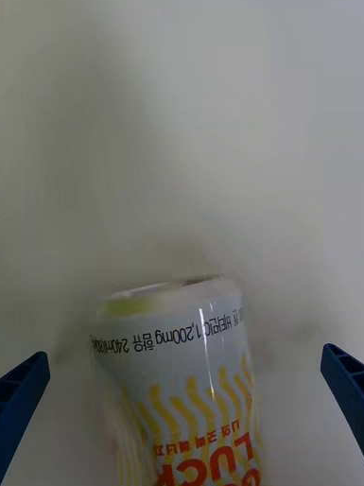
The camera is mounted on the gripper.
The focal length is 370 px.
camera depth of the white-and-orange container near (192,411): 9.7 cm
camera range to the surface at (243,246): 15.5 cm
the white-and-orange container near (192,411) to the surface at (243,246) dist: 7.6 cm
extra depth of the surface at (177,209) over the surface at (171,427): 5.7 cm
